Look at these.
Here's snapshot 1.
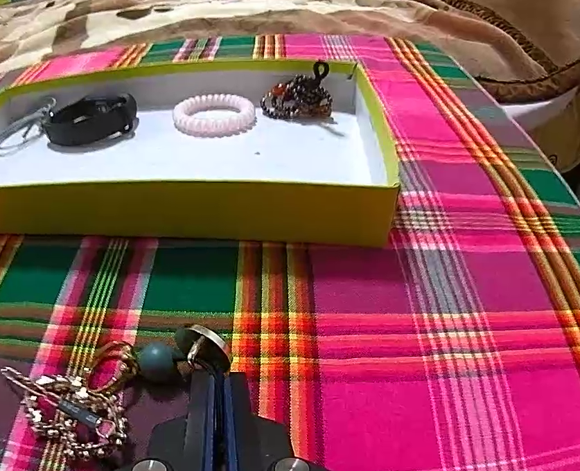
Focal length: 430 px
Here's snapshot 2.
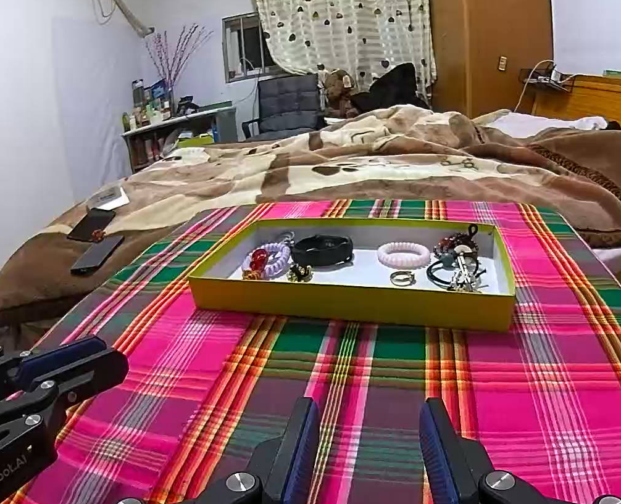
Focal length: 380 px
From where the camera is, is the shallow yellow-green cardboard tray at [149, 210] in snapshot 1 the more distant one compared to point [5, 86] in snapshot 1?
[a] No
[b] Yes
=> a
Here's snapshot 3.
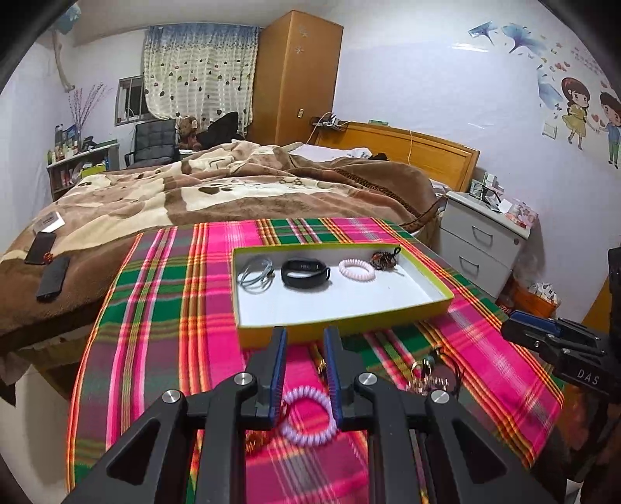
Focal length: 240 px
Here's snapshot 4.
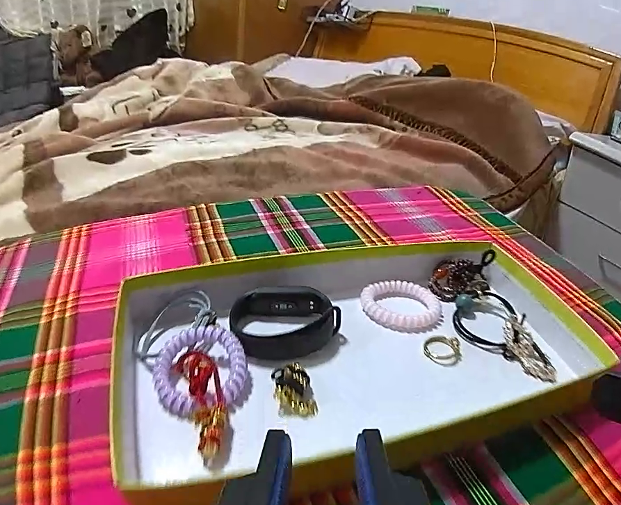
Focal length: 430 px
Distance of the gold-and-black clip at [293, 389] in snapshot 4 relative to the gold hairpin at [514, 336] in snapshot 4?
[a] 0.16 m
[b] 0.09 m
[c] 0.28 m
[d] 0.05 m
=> a
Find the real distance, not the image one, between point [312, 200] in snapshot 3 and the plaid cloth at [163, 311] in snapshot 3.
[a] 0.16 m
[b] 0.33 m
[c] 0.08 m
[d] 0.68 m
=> d
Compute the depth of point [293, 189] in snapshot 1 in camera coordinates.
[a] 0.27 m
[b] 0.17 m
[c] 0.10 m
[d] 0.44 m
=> b
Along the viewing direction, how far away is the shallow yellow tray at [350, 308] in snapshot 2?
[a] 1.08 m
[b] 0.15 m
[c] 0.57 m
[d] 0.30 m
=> d
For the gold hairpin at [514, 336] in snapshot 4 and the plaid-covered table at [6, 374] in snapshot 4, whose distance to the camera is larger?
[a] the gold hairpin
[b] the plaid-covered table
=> a
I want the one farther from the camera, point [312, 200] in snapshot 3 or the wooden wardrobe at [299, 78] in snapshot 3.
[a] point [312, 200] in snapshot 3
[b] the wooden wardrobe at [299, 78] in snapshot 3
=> b
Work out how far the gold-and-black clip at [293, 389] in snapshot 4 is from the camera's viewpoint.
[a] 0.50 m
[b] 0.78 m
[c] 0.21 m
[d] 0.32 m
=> c
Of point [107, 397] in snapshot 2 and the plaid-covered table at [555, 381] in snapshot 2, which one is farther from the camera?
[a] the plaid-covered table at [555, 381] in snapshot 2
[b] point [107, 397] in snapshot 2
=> b
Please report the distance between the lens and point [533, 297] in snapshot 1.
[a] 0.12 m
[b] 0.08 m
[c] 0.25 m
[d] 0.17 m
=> d
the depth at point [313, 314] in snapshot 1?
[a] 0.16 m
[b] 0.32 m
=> a
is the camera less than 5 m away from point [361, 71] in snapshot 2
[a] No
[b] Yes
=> b
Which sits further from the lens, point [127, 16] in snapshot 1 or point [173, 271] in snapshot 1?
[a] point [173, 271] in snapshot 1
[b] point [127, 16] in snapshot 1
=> b
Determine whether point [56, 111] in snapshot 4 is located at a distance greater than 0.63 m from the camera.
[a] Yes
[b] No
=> a
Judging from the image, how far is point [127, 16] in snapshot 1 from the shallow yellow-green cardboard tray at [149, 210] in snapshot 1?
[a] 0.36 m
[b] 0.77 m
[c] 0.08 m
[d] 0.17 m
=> b
